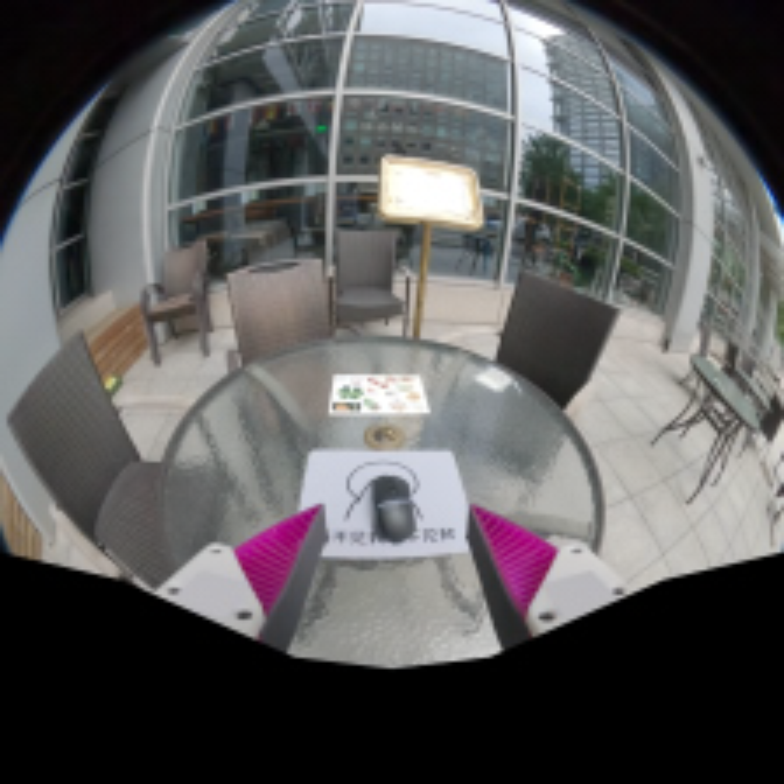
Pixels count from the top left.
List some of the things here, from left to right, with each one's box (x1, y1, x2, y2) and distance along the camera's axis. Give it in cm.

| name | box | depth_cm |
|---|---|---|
| brown wicker chair | [140, 242, 214, 364] | 230.9 |
| brown wicker chair | [228, 259, 332, 371] | 136.2 |
| white printed mouse pad | [301, 452, 469, 560] | 49.2 |
| white printed mouse pad | [329, 374, 430, 416] | 70.0 |
| brown wicker chair | [332, 231, 410, 336] | 253.7 |
| black computer mouse | [371, 476, 416, 542] | 43.2 |
| gold sign stand | [378, 154, 483, 340] | 103.6 |
| brown wicker chair | [497, 273, 620, 410] | 123.0 |

